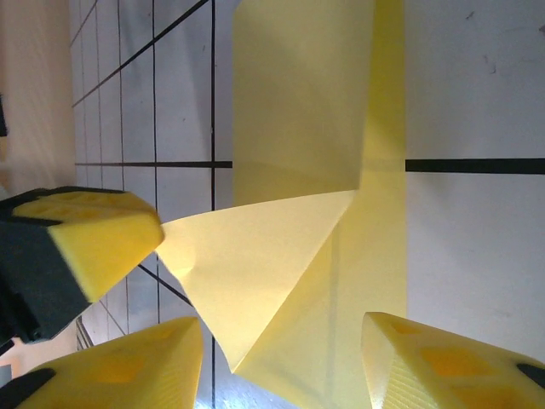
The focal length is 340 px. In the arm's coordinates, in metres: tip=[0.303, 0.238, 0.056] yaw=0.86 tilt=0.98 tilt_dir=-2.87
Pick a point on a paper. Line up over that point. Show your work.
Paper: pixel (283, 304)
Where the gripper would land: (376, 302)
Error right in the picture ≈ -0.053 m
Error up in the picture ≈ -0.010 m
Picture right, in the arm's axes = (cos(yaw), sin(yaw)) = (cos(0.86), sin(0.86)) = (0.652, 0.758)
Picture up, in the arm's axes = (-sin(yaw), cos(yaw)) = (-0.758, 0.652)
Move = error right * picture right + error up * picture up = -0.053 * (0.652, 0.758) + (-0.010) * (-0.758, 0.652) = (-0.027, -0.047) m
Target = tip + move = (0.303, 0.238) + (-0.027, -0.047) = (0.276, 0.191) m
Distance to move = sqrt((-0.027)^2 + (-0.047)^2) = 0.054 m
Lined up before moving (within 0.02 m)? 0.054 >= 0.02, so no
